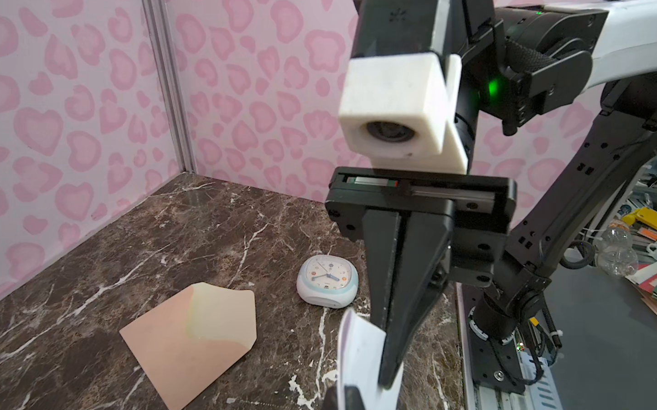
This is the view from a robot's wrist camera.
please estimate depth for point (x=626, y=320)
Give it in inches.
roughly 20.2in

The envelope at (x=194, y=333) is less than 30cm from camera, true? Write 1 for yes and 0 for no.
0

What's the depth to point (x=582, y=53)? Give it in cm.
roughly 19.6cm

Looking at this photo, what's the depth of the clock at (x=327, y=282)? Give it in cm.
roughly 50.6cm

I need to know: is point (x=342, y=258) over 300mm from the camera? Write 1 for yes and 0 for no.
1

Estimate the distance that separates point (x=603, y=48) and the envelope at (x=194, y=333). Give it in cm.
roughly 53.0cm

